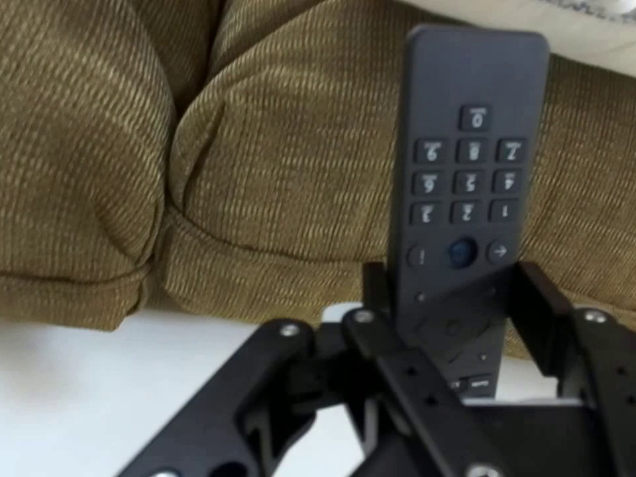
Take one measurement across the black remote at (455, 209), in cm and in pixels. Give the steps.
Physical size ≈ 4.2 cm
Opposite edges: (393, 203), (522, 217)
Size in pixels = √((522 − 393)² + (217 − 203)²) = 130 px
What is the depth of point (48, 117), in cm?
25.3
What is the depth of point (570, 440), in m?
0.086
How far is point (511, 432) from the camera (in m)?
0.088
